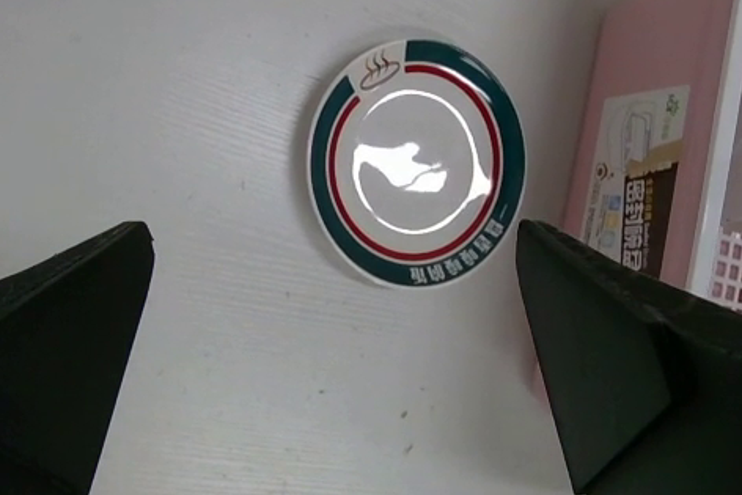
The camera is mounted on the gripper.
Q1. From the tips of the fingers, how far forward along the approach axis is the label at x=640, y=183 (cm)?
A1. Roughly 18.5cm ahead of the tips.

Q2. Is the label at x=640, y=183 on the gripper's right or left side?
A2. Right, no doubt.

